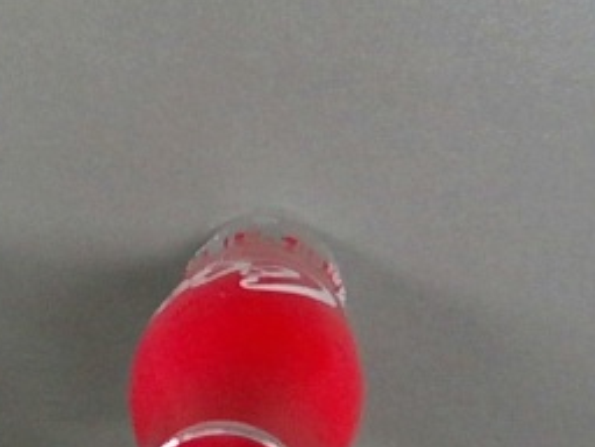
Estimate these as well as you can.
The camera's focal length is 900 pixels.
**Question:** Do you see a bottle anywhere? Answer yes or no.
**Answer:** Yes

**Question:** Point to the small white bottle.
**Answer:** This image doesn't seem to have a small white bottle in it.

